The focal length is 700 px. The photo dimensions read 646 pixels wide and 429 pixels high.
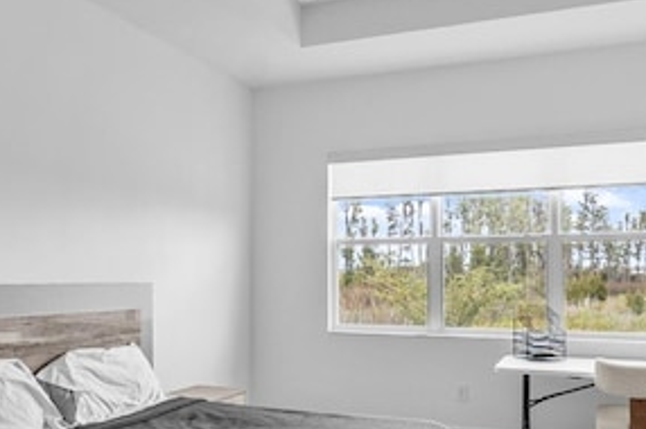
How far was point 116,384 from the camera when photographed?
3560mm

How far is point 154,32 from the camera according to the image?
4421 mm

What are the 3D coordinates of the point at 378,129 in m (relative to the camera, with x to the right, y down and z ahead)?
(0.40, -0.61, 5.26)

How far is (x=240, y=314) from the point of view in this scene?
5.39 m

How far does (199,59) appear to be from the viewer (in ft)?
16.2

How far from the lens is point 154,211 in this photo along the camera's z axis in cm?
444

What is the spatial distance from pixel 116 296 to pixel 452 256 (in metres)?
2.43

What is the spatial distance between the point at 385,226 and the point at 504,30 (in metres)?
1.67

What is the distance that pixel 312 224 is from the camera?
5441 millimetres

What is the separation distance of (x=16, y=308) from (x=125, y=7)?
1798mm

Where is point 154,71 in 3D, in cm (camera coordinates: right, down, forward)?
(-106, -89, 447)

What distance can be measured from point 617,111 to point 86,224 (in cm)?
338

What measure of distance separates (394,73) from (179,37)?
1600 millimetres

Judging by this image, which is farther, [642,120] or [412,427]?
[642,120]

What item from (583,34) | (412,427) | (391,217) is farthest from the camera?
(391,217)

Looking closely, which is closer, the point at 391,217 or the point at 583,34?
the point at 583,34

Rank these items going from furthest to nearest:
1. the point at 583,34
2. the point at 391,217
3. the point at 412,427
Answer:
the point at 391,217 → the point at 583,34 → the point at 412,427

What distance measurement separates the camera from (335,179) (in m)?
5.46

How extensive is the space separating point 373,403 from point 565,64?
8.85ft

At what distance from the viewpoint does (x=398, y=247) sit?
5.30m

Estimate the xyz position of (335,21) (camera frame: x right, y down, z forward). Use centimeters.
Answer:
(7, -120, 455)

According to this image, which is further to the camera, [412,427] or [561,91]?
[561,91]

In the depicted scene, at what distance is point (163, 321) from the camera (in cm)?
447
